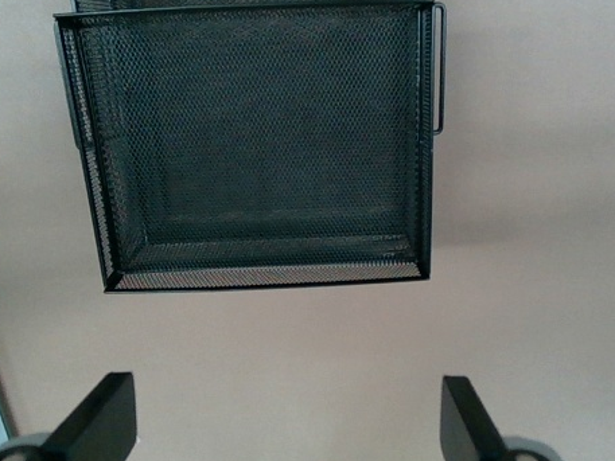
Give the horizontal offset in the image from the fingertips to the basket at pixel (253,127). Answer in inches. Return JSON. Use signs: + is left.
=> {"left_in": 2.2}
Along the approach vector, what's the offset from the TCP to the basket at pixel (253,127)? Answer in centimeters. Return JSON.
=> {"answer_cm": 33.9}
